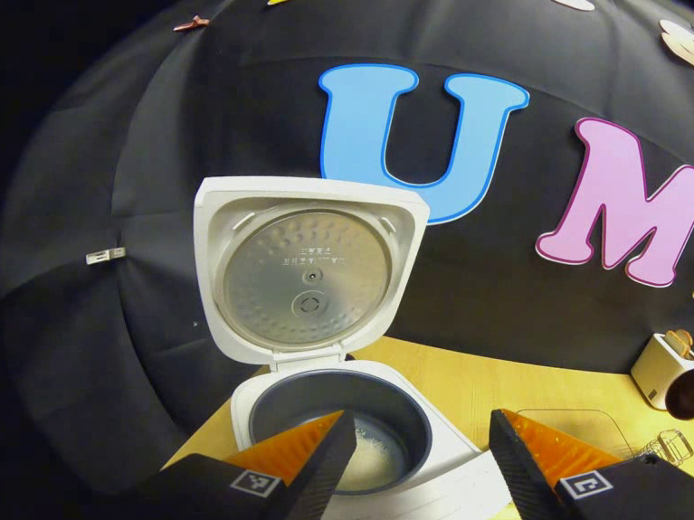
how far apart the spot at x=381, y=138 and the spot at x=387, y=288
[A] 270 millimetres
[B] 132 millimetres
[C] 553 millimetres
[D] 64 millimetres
A
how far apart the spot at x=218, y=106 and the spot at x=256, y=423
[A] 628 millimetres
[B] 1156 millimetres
A
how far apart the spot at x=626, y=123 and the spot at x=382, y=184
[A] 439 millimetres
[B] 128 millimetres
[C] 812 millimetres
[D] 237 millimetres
A
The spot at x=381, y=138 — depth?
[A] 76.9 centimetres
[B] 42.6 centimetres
B
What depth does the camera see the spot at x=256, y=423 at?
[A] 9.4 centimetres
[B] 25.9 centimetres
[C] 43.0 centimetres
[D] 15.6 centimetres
B
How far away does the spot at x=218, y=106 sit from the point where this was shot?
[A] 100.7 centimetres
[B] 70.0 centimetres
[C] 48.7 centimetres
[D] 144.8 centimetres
C
